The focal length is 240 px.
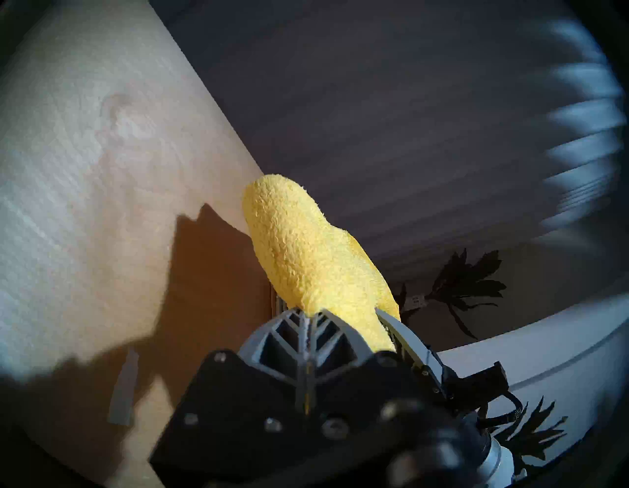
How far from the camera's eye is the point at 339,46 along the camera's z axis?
2.289ft

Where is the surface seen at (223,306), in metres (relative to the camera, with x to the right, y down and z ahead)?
(-0.084, 0.062, 0.228)

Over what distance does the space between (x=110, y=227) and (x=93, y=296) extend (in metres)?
0.05

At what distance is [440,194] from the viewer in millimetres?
1153

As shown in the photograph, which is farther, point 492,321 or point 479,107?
point 492,321

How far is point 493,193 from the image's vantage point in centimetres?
116.6

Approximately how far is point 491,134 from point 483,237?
0.73 m

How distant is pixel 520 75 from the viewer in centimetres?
73.3

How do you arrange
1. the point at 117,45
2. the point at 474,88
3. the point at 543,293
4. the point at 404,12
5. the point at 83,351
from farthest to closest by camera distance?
the point at 543,293 > the point at 474,88 > the point at 404,12 > the point at 117,45 > the point at 83,351

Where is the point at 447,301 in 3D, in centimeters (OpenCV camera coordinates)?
(81.7, 35.1, 136.1)

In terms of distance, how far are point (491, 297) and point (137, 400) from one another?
1.74m

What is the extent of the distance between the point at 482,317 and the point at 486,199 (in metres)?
0.71

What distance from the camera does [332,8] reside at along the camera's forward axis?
2.009ft

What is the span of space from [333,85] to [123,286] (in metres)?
0.89

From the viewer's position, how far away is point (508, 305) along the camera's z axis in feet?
4.31

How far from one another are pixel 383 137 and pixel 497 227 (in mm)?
1026

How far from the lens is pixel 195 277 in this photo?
204 millimetres

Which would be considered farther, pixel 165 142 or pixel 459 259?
pixel 459 259

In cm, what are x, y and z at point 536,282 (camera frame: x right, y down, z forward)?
(148.7, 26.5, 133.2)

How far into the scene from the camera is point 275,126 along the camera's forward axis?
34.74 inches

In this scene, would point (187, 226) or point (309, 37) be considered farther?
point (309, 37)

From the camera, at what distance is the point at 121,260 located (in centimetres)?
14.4

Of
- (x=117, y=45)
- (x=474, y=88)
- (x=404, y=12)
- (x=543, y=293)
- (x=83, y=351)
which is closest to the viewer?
(x=83, y=351)
